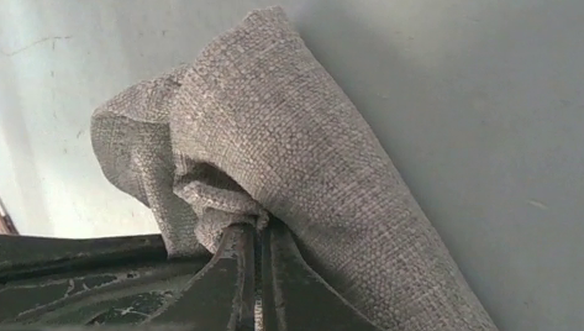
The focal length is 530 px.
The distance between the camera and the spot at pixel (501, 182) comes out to 10 centimeters.
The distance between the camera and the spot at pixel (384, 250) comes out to 11 centimeters.
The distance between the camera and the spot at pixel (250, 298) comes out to 9 centimeters.
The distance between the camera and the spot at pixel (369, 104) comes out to 12 centimeters.
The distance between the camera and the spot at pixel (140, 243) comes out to 15 centimeters.
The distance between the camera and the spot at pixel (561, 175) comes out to 10 centimeters.
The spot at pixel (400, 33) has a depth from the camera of 11 centimeters.
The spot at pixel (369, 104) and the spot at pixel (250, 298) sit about 5 centimeters from each other.
